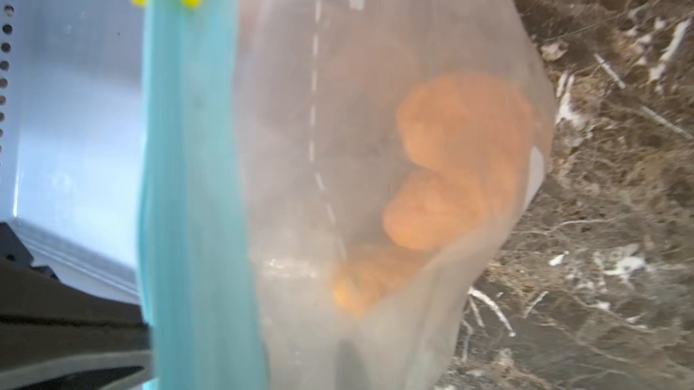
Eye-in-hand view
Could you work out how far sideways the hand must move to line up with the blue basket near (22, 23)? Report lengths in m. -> 0.249m left
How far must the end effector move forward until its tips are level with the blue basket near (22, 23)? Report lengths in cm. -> 24.7cm
